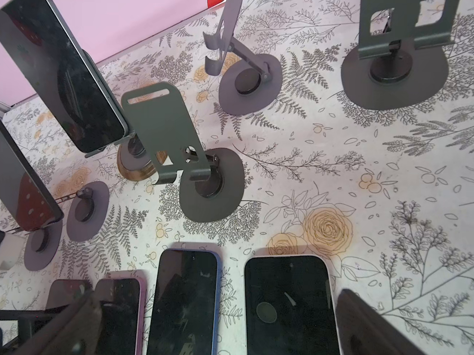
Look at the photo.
alignment move for the grey phone stand located at 396,65? I need it in cm. Digits only. Count right and down as positive.
+16.8, -6.5

how far the pink-edged phone located at 120,293 from gripper fingers
I need it in cm. Digits only.
21.7

If I wanted my jaws lined up with the floral-print cloth located at 422,194, how far would I slide sideways? I need it in cm. Digits only. Positive means right.
+16.1

How far forward is the grey phone stand located at 396,65, measured from the fingertips along where the gripper points? I need it in cm. Digits only.
17.7

Given the gripper's current pointing direction, how far ahead of the fingertips is the floral-print cloth located at 422,194? I need it in cm. Digits only.
9.6

